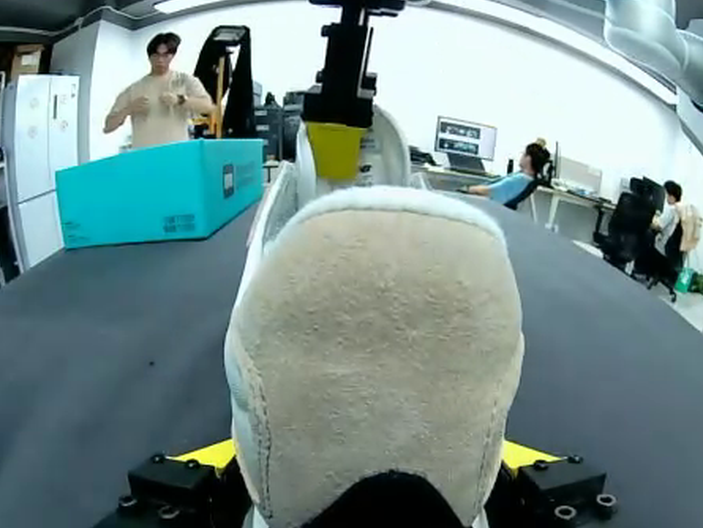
Could you estimate how far pixel column 226, row 119 is from the camera? 7.3 feet.
Camera-to-pixel column 310, row 139 range? 0.4 feet.
Pixel column 509, row 56 vs pixel column 130, row 239, which is nearer the lens? Pixel column 130, row 239.
